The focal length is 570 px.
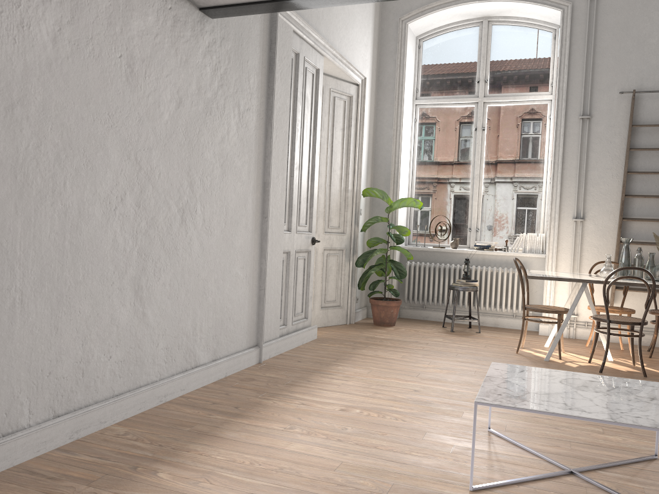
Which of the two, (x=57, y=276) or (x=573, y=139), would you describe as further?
(x=573, y=139)

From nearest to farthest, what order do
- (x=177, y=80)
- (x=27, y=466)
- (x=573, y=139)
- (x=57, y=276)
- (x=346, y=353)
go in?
1. (x=27, y=466)
2. (x=57, y=276)
3. (x=177, y=80)
4. (x=346, y=353)
5. (x=573, y=139)

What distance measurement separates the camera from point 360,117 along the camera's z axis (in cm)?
672

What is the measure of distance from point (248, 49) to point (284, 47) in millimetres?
646

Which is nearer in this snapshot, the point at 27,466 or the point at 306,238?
the point at 27,466

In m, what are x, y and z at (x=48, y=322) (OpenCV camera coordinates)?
(-1.31, 0.33, 2.66)

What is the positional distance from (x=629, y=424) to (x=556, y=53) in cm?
590

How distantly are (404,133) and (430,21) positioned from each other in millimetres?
1457

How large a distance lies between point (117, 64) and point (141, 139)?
0.41 m

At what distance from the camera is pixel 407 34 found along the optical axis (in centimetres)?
717

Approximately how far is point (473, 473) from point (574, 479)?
0.46 metres

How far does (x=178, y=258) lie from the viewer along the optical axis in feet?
11.7

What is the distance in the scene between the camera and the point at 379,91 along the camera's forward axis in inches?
288

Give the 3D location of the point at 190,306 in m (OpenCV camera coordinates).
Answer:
(-0.91, 0.36, 3.72)

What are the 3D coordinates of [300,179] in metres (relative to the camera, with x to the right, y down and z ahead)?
(-0.27, -0.68, 5.34)

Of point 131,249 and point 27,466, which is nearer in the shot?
point 27,466

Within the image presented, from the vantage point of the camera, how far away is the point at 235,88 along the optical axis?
161 inches

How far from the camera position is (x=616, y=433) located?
330cm

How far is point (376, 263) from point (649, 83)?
3.61m

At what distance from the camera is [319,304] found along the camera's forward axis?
641 cm

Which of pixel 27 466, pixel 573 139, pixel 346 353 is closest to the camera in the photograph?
pixel 27 466

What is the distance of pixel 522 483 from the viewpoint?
8.42ft

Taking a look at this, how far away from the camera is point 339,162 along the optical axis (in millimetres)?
6536
